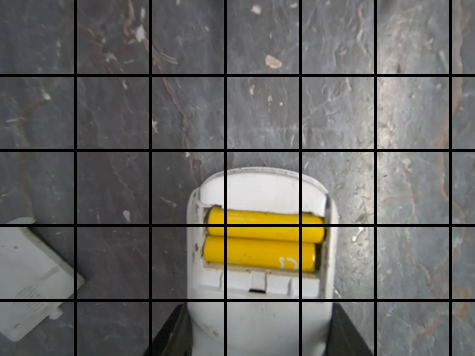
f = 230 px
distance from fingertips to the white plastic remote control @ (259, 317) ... 1.5 centimetres
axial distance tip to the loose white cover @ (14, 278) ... 1.6 centimetres
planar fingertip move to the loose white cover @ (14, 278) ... left 11.0 centimetres / up 0.7 centimetres
